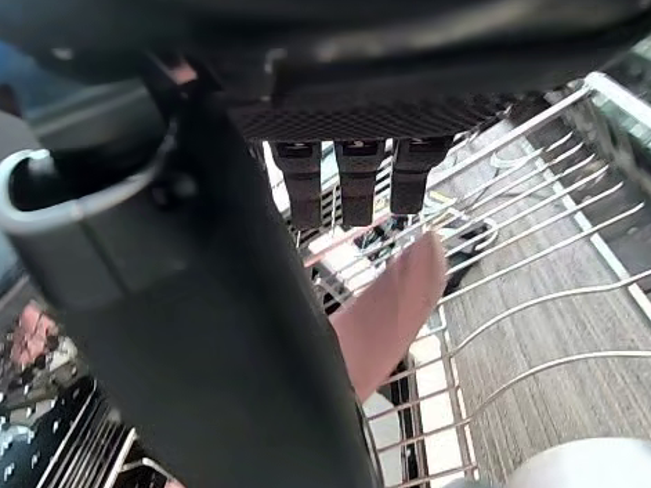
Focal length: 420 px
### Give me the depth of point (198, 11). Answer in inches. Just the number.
1.9

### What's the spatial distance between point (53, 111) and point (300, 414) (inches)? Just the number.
2.2

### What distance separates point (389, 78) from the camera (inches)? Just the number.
2.2

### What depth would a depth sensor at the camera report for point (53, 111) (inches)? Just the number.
2.0

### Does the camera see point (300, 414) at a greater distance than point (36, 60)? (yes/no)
yes

